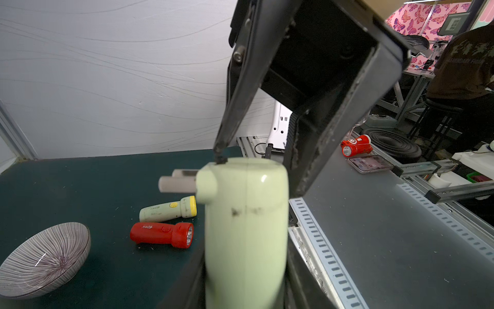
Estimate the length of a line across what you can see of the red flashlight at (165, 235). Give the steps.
Actual span: about 12.6 cm
Opposite edges: (130, 235), (193, 235)
Span in the image = 193 - 130 = 63 px
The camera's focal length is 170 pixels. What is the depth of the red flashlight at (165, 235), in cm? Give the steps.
Depth = focal length * actual span / span in the image = 170 * 12.6 / 63 = 34.0 cm
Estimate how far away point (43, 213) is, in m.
0.406
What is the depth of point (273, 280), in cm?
6.9
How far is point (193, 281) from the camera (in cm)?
6.6
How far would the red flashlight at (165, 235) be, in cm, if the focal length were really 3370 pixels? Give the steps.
Depth = focal length * actual span / span in the image = 3370 * 12.6 / 63 = 674.0 cm
